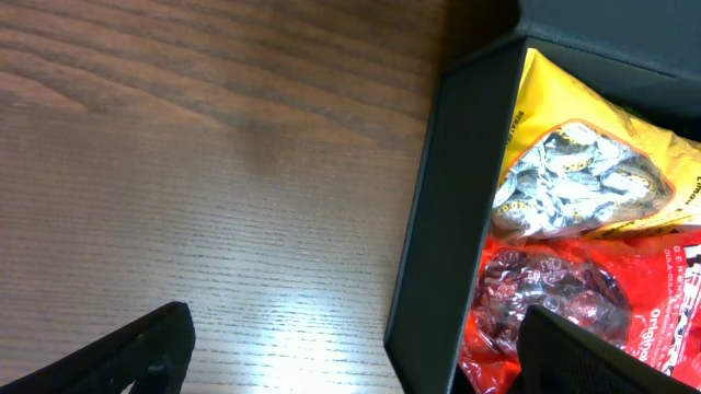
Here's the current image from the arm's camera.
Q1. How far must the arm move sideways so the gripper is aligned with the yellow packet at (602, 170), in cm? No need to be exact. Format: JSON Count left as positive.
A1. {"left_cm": -12}

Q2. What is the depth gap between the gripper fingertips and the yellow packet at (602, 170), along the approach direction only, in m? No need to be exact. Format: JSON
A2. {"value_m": 0.09}

